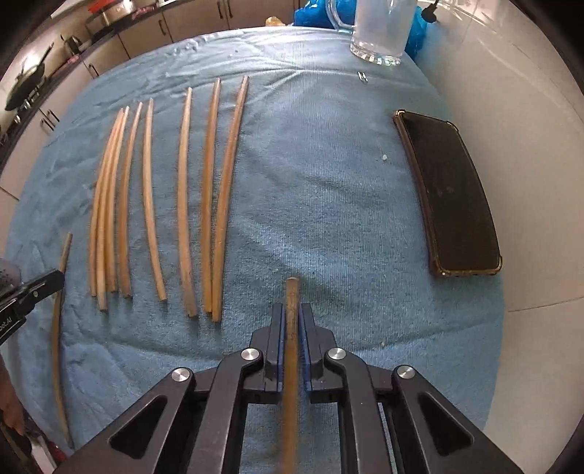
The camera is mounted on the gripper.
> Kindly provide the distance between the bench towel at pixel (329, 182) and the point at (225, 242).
82 mm
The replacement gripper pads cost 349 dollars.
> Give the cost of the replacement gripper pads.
They cost 349 dollars.
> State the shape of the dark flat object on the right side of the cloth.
It is a rectangle.
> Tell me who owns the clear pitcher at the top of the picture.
Can't tell from the photo.
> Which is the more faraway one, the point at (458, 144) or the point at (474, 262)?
The point at (458, 144)
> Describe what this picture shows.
A black two-fingered gripper is positioned over a blue cloth with several thin wooden sticks and a dark flat object on it.
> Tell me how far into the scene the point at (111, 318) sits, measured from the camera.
126 mm
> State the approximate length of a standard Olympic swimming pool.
An Olympic swimming pool is 50 metres long.
